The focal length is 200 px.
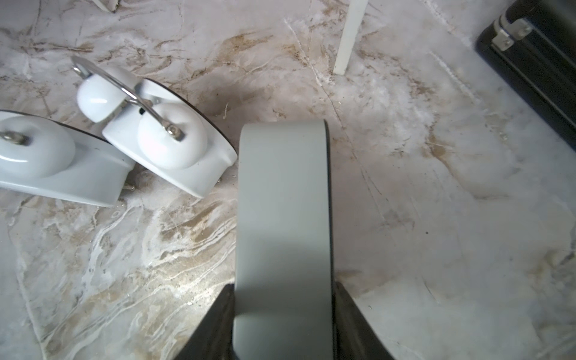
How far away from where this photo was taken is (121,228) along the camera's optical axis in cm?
20.4

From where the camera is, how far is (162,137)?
0.354 feet

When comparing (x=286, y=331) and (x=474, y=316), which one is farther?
(x=474, y=316)

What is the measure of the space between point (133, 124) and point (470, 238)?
0.276 metres

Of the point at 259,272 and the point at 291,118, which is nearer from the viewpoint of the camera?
the point at 259,272

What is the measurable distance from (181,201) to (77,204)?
11.3 cm

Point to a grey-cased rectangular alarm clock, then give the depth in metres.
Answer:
[282,202], 0.087 metres

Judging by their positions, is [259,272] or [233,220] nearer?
[259,272]

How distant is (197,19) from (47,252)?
28.2 cm

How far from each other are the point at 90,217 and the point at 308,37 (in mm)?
290

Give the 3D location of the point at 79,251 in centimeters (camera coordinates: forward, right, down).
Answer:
(20.3, -20.6, 6.9)

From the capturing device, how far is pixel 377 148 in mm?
197

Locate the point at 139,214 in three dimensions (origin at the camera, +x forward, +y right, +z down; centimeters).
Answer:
(20.5, -14.7, 3.4)

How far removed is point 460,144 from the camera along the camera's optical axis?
0.630ft

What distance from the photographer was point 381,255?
183 millimetres

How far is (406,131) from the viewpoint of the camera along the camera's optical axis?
7.78 inches

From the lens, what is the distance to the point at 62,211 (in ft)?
0.690

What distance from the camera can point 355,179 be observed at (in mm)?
195
